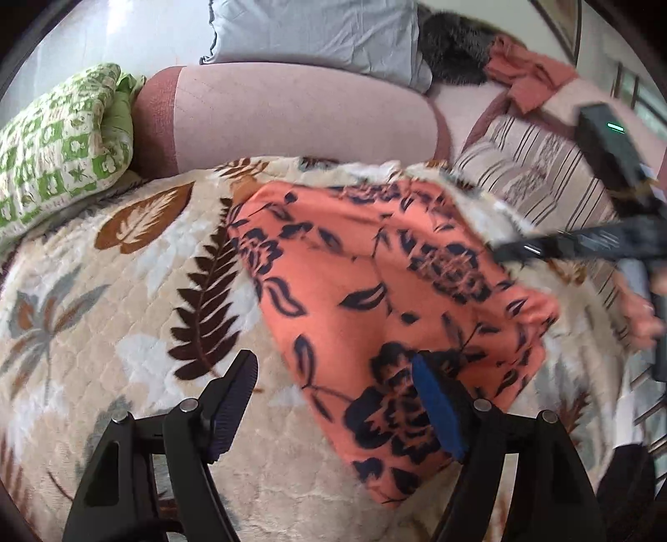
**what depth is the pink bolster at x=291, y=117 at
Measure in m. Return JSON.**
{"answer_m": 0.404}

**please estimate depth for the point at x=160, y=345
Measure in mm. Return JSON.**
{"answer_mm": 157}

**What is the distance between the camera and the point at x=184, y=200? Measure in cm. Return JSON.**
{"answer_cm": 28.5}

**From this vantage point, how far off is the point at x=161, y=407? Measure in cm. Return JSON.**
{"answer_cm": 12.8}

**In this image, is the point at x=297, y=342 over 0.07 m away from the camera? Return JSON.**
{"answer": true}

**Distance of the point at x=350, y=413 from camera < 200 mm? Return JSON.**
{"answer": true}

